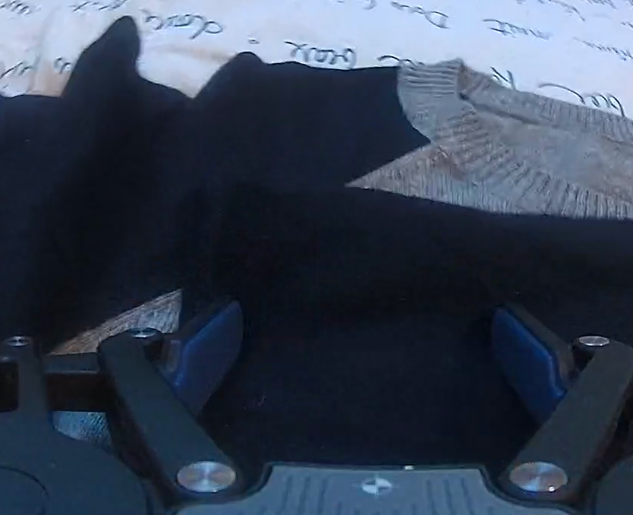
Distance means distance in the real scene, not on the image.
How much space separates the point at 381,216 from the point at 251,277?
1.69 inches

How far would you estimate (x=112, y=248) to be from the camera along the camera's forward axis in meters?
0.16

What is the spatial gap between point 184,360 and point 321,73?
16.9 cm

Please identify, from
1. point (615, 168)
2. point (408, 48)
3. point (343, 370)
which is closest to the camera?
point (343, 370)

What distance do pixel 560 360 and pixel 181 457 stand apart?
0.08 metres

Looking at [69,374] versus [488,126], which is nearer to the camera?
[69,374]

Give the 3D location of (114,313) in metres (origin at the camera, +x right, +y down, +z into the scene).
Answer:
(-0.056, 0.016, 0.150)

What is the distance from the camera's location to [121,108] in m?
0.18

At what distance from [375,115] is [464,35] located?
4.52 inches

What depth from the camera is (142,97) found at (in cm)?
19.6

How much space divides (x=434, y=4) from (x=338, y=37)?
86 millimetres

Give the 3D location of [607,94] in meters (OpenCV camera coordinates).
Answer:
(0.158, -0.086, 0.271)

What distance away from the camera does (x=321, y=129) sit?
213mm

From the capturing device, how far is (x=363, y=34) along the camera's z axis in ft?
0.93

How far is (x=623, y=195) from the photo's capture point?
208 millimetres

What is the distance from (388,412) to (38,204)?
0.359 feet

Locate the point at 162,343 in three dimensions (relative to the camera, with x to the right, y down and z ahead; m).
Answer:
(-0.031, 0.018, 0.112)

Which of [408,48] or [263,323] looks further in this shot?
[408,48]

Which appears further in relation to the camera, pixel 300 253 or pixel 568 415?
pixel 300 253

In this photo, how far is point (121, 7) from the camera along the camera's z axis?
27.7 cm

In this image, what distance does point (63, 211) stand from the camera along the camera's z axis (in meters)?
0.15

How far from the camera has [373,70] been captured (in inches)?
9.95

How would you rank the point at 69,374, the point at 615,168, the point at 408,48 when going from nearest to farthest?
the point at 69,374 → the point at 615,168 → the point at 408,48
